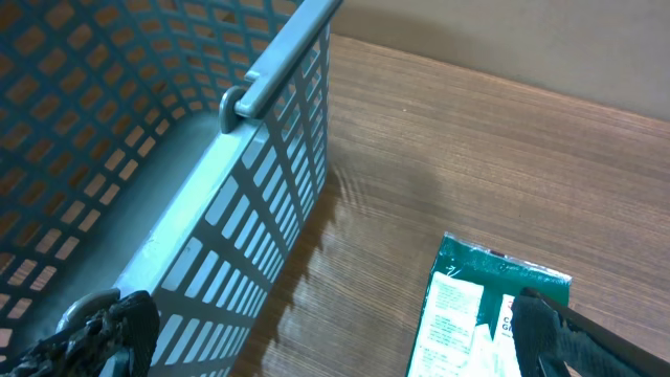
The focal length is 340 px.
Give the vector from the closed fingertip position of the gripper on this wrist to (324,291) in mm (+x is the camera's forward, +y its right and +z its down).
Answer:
(284, -13, 80)

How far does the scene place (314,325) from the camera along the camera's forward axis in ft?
1.195

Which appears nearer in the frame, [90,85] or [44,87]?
[44,87]

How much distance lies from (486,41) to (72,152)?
52.0 centimetres

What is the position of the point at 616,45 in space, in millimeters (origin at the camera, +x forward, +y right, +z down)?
(400, 332, -171)

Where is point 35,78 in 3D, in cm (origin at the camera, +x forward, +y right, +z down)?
(28.7, -25.8, -9.5)

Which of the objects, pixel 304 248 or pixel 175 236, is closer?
pixel 175 236

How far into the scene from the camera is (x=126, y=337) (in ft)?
0.243

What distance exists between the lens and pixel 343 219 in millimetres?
417

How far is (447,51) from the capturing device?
0.509 metres

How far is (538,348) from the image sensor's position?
0.268ft

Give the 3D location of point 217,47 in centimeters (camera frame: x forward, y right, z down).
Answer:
(35.5, -12.5, -14.9)

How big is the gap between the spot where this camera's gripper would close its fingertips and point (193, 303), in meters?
0.120

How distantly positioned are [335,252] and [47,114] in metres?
0.312

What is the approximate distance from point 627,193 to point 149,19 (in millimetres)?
571

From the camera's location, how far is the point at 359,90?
509mm

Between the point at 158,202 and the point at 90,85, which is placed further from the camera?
the point at 158,202

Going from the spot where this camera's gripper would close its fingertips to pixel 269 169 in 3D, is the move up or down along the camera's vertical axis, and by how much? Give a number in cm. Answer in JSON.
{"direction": "up", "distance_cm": 4.7}

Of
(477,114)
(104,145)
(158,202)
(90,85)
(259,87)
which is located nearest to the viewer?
(259,87)

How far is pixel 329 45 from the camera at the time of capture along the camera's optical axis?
24.3cm

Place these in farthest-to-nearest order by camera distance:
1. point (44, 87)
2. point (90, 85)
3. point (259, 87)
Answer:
point (90, 85)
point (44, 87)
point (259, 87)

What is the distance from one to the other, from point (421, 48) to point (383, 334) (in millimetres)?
416

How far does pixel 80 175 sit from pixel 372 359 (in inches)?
14.32

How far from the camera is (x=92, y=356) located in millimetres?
65

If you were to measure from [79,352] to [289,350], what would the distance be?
12.65 inches

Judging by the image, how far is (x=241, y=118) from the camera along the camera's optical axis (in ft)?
0.497

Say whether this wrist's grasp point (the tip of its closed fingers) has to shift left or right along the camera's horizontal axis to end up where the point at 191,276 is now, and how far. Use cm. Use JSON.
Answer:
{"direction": "left", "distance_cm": 7.1}
